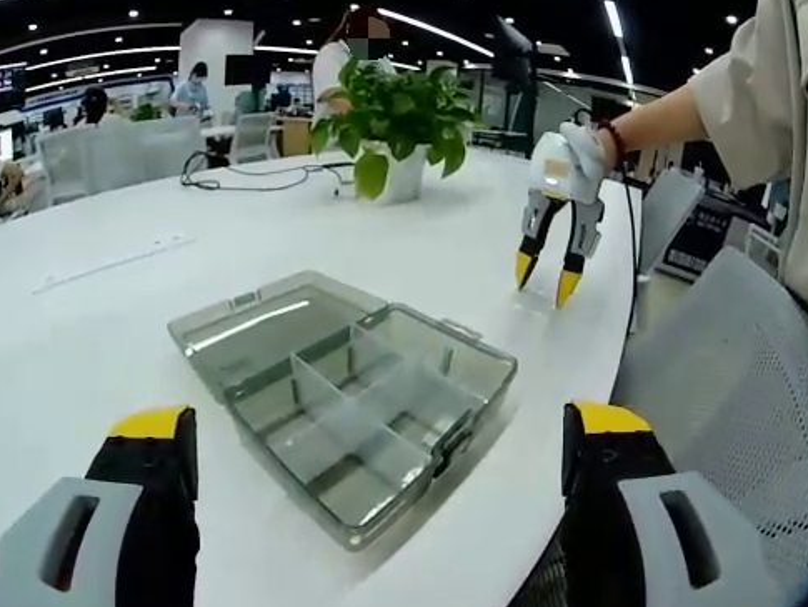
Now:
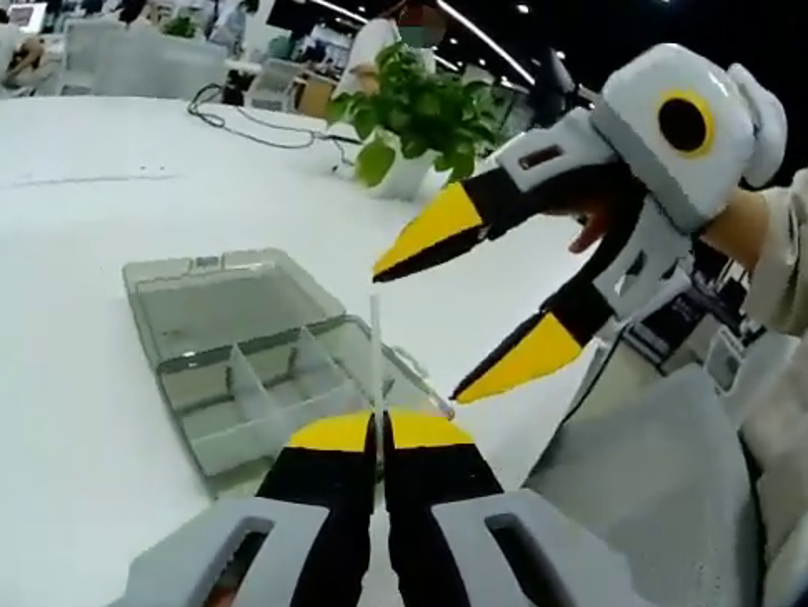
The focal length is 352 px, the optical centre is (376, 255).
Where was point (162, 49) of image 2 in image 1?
[138, 136]
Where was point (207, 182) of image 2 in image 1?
[221, 237]
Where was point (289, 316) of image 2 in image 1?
[335, 321]
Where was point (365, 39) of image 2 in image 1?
[322, 66]
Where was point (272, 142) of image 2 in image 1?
[269, 187]
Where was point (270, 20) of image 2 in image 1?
[228, 81]
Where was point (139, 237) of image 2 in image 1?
[173, 300]
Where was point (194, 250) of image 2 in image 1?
[228, 295]
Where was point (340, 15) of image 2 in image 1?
[291, 55]
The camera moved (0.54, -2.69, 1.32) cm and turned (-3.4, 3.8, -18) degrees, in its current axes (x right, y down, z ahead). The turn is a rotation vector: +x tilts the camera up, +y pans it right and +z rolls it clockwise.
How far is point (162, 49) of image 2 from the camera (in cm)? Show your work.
Same point in image 1: (138, 136)
Lens distortion: too large to triangulate
Depth by eye: about 78.9 cm
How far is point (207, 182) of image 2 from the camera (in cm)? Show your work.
Same point in image 1: (221, 237)
Lens distortion: too large to triangulate
Depth by eye: about 48.8 cm
